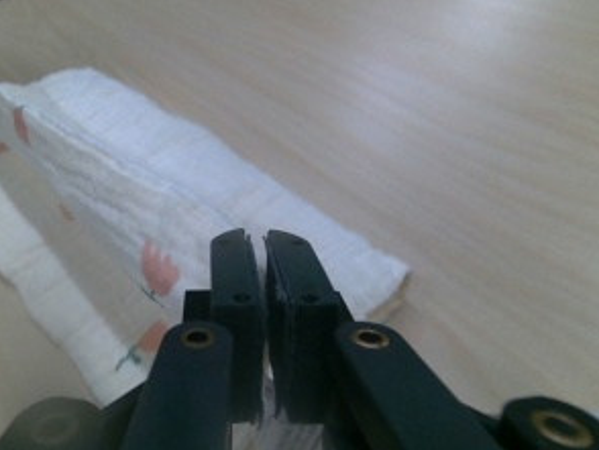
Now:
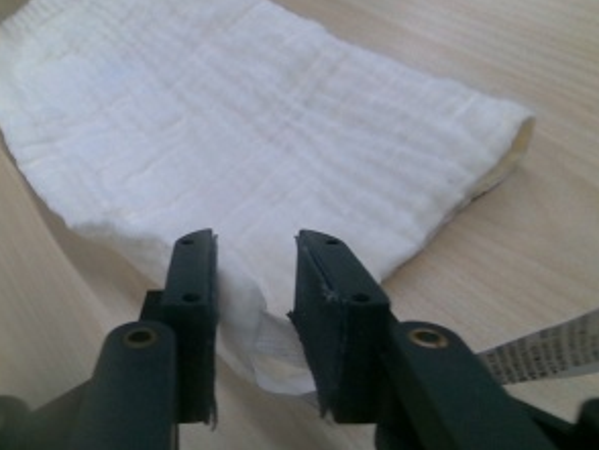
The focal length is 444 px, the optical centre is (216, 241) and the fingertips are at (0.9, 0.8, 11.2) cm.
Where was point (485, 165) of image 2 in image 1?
[382, 297]
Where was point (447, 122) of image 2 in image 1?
[356, 259]
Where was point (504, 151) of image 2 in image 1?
[394, 289]
